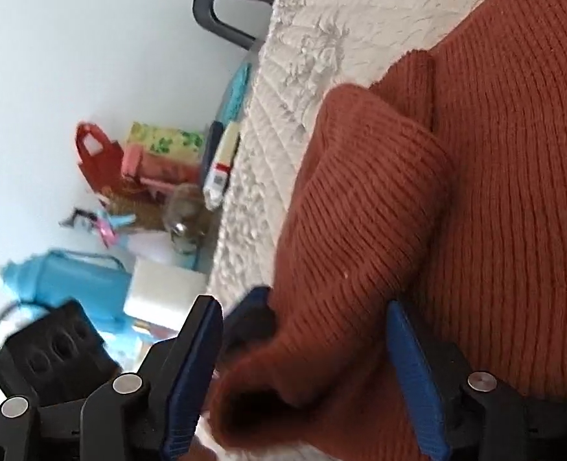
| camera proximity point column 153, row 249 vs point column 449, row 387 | point column 449, row 387 |
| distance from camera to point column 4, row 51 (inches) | 31 |
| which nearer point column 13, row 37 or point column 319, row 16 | point column 319, row 16 |
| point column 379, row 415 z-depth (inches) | 5 |
